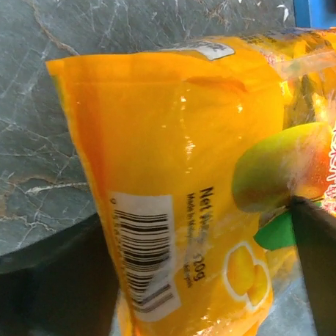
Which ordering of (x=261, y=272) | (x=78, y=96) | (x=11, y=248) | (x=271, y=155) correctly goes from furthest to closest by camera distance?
(x=11, y=248)
(x=261, y=272)
(x=271, y=155)
(x=78, y=96)

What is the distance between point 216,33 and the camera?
17.6cm

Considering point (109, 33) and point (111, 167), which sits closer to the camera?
point (111, 167)

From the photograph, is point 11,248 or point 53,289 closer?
point 53,289

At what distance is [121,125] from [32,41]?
8.2 centimetres

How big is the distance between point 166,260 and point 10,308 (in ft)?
0.129

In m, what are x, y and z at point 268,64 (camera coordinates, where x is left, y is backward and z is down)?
(-0.033, -0.099, -0.033)

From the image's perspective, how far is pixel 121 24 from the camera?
5.84 inches

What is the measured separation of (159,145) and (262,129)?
37 mm

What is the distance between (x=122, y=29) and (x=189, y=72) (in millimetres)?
87

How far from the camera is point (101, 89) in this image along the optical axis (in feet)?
0.241

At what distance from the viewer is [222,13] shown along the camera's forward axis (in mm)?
175

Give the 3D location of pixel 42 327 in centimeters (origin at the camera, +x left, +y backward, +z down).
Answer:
(2.8, -7.6, 3.6)

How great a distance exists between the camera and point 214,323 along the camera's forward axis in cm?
11.1

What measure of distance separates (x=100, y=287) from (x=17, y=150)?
0.067 m

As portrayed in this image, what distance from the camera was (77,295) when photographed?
0.305 ft

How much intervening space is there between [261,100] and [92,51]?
86 mm

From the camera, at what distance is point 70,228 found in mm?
107

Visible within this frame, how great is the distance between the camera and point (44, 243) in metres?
0.096

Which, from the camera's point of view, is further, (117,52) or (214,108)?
(117,52)

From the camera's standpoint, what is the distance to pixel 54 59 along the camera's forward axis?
0.453 ft

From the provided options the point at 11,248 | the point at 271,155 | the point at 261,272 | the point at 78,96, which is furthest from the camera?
the point at 11,248

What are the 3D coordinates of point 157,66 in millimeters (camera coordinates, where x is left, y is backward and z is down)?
(2, -75, -24)
